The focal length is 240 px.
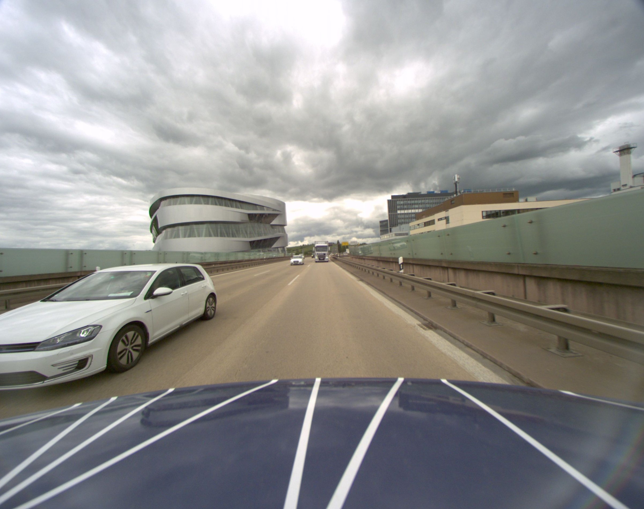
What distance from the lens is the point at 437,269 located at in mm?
8484

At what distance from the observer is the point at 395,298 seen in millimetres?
8279

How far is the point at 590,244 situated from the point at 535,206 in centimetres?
8521

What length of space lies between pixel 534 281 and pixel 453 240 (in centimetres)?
308

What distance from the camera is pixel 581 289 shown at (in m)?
3.80

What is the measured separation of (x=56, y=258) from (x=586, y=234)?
1640cm

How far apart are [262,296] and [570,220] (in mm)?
8962

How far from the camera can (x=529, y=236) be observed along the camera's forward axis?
479cm

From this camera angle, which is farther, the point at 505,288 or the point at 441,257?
the point at 441,257

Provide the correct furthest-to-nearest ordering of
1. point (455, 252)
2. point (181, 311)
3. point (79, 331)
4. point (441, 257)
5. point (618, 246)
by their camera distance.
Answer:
point (441, 257) → point (455, 252) → point (181, 311) → point (618, 246) → point (79, 331)

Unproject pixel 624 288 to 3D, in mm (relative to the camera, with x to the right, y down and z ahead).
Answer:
(3919, 446, 3222)

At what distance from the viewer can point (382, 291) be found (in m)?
9.94

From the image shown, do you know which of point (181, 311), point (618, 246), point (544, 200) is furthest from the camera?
point (544, 200)

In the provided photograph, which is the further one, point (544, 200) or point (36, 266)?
point (544, 200)

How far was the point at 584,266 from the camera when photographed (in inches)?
153

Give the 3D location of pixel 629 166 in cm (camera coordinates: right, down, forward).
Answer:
(9169, -2609, 7436)

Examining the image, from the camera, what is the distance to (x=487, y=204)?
67318 millimetres

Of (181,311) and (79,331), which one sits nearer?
(79,331)

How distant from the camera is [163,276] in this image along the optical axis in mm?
4672

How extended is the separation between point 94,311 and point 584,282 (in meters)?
7.35

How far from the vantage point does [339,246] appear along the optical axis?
227ft

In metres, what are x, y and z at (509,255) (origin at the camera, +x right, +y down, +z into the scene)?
(4.05, 0.02, 5.35)

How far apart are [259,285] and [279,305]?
239 inches
